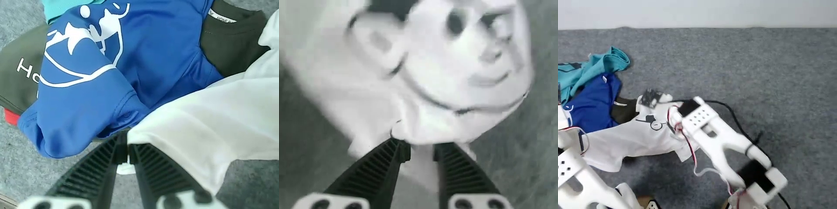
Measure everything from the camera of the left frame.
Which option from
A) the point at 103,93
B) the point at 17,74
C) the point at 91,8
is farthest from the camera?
the point at 17,74

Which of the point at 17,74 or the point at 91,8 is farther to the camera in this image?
the point at 17,74

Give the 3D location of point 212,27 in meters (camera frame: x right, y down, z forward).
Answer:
(0.087, -0.091, 0.232)

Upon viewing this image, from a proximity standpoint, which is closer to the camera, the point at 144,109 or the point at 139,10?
the point at 144,109

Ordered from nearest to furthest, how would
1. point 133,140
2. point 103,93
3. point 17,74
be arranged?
point 133,140 < point 103,93 < point 17,74

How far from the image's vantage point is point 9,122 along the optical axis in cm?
28.8

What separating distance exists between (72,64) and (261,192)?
0.835 feet

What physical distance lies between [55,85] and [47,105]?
0.072 ft

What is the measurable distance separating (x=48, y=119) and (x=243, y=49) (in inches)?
8.80

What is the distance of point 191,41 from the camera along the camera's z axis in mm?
219

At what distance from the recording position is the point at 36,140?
21.3 centimetres

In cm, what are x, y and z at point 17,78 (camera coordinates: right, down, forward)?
(-15.1, -3.3, 24.5)

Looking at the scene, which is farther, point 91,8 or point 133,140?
point 91,8

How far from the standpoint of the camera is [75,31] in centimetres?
18.1

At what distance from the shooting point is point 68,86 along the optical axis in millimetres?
175

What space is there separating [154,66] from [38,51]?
13.2 centimetres

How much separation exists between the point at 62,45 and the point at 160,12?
10.9cm

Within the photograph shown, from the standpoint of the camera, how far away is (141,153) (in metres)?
0.109

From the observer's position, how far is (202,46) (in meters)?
0.231

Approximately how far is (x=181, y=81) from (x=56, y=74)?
13.0 centimetres

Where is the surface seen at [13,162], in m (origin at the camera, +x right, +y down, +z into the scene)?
(-0.191, 0.087, 0.301)

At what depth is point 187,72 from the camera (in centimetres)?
22.0

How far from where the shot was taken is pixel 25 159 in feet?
0.975
